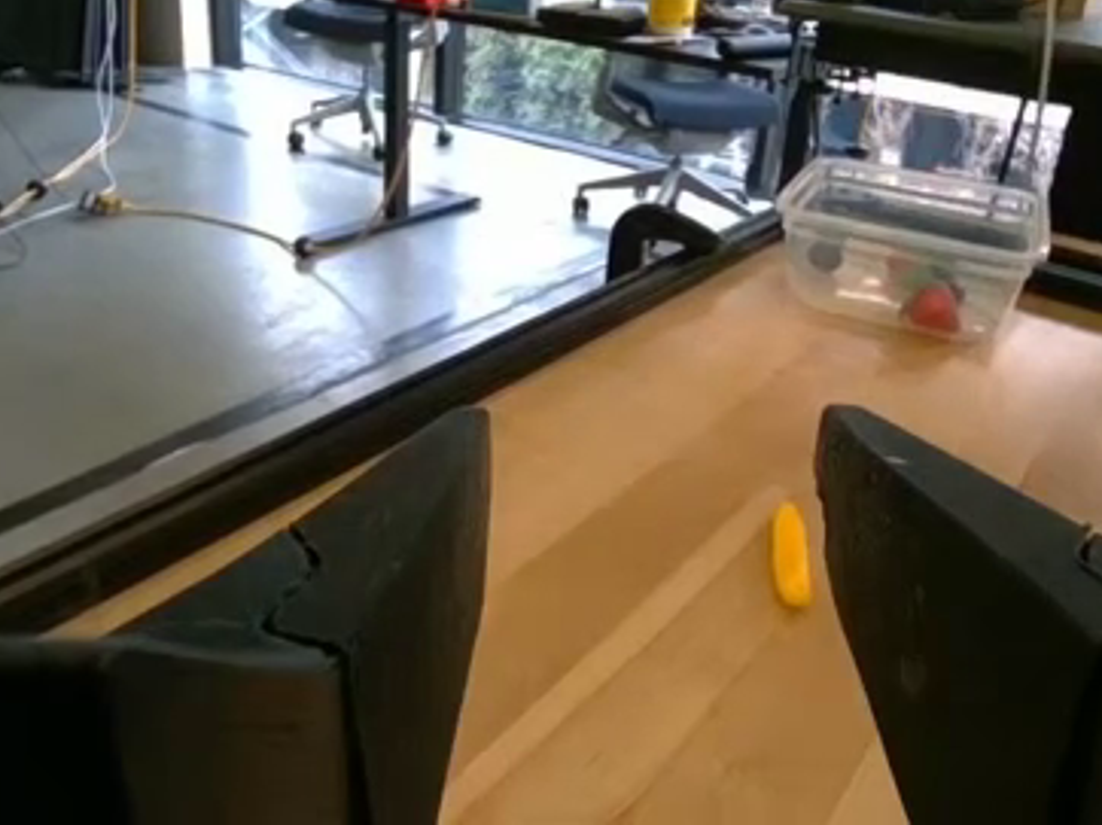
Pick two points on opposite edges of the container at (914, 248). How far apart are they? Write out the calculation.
Real span ≈ 14.8 cm
Opposite edges: (785, 229), (1031, 271)
Apparent span = √((1031 - 785)² + (271 - 229)²) = 250 px
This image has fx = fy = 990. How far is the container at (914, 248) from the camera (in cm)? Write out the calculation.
Depth = focal length × real span / apparent span = 990 × 14.8 / 250 = 58.6 cm
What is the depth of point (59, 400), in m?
2.092
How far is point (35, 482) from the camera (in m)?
1.809
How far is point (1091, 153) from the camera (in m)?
0.970
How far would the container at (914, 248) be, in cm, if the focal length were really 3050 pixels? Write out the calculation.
Depth = focal length × real span / apparent span = 3050 × 14.8 / 250 = 180.6 cm
